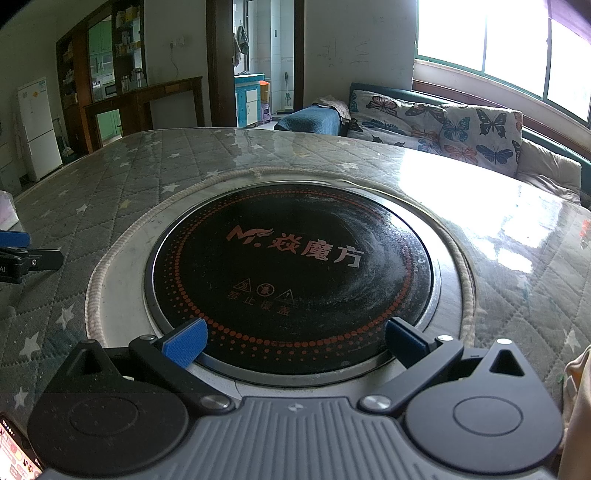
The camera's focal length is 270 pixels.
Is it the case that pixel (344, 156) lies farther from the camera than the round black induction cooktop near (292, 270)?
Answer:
Yes
